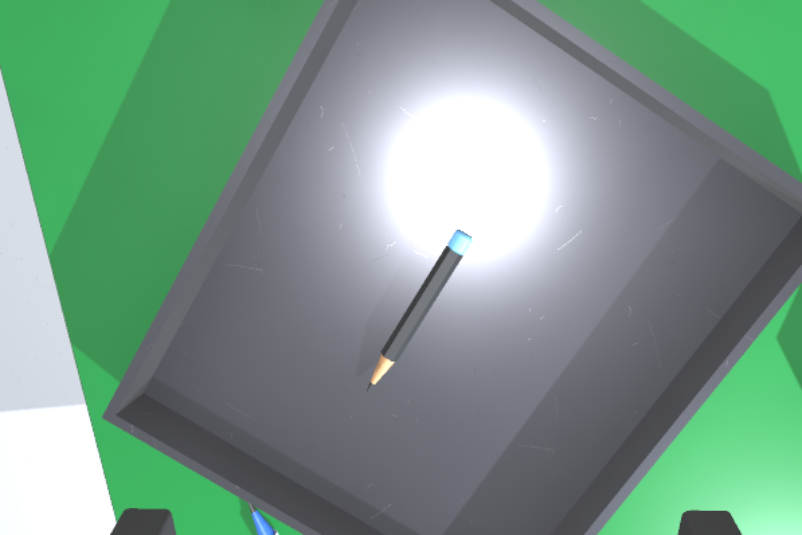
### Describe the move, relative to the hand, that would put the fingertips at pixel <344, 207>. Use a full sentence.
Expressed in the hand's own frame, the displacement to pixel <344, 207> is 4.0 cm to the left, 0.2 cm up and 21.0 cm forward.

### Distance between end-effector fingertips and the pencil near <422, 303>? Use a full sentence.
Distance from the claw tips to the pencil near <422, 303> is estimated at 19.5 cm.

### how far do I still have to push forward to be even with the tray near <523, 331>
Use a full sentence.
Ignoring sideways offset, the tray near <523, 331> is ahead of the fingertips along the gripper's pointing direction by 19.4 cm.

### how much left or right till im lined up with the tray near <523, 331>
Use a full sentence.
Measured left/right from the fingertips, the tray near <523, 331> sits 4.5 cm to the right.

